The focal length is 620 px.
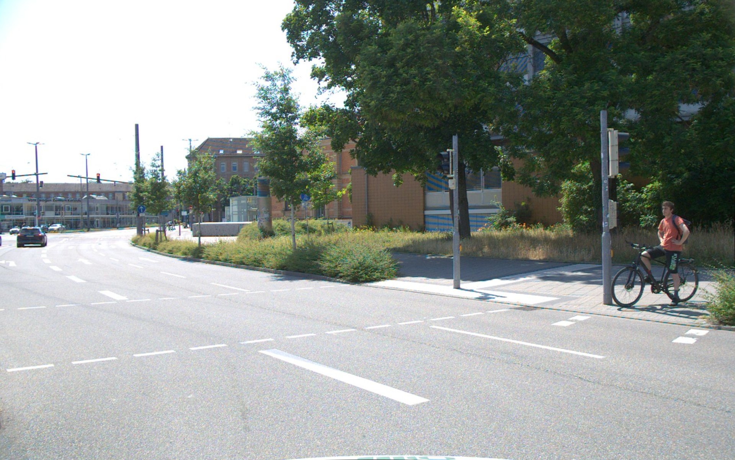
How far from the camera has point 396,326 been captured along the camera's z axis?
9.70 metres

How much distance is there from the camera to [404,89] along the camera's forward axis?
20.4 meters

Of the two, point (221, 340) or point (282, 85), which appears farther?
point (282, 85)

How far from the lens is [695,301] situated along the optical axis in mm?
11449

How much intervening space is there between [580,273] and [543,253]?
4467 millimetres

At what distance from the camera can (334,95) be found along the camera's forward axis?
3115cm

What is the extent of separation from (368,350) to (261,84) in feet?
50.8

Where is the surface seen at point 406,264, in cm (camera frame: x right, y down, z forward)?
(115, 126, 2142)

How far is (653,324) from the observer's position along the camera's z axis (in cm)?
964

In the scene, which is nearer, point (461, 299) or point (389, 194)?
point (461, 299)

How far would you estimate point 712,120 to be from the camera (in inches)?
759

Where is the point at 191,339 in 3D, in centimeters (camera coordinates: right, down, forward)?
(-254, 150, 862)

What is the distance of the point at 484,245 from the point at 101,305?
16.3 m

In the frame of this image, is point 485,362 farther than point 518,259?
No

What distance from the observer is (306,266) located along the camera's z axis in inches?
771

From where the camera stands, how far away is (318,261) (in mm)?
18556

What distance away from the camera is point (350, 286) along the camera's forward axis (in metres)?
16.2

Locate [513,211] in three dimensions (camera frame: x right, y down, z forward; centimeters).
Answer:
(842, -85, 3711)

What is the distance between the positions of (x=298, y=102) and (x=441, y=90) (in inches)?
191

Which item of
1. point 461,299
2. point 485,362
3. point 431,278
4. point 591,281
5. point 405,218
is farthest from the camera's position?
point 405,218

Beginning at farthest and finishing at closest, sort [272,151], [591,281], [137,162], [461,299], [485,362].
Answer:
[137,162]
[272,151]
[591,281]
[461,299]
[485,362]

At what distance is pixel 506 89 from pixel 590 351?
1385 centimetres

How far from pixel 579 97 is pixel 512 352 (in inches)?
543
